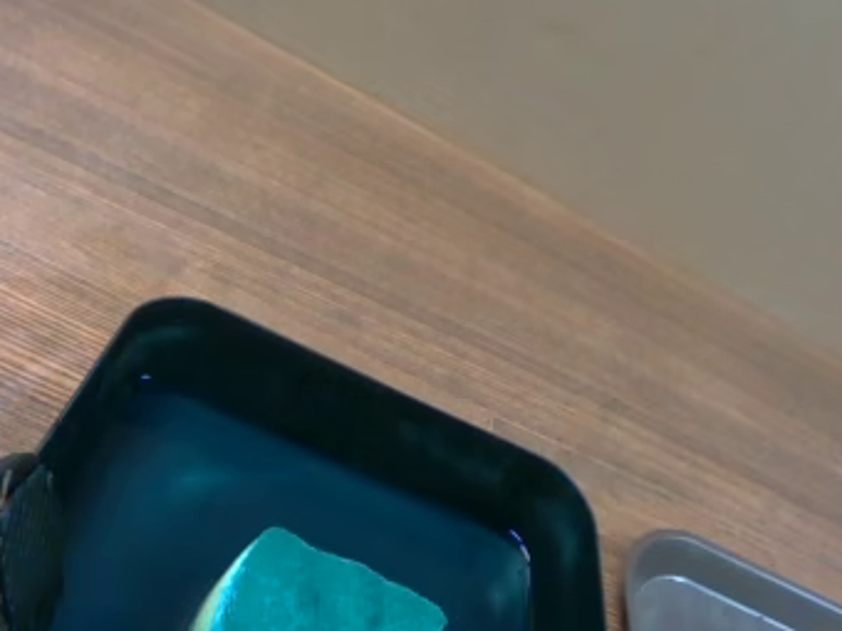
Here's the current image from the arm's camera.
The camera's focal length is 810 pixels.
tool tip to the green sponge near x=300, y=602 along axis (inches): 3.4
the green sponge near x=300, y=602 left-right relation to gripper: left
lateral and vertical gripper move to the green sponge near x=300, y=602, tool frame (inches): left 1.7, down 5.1
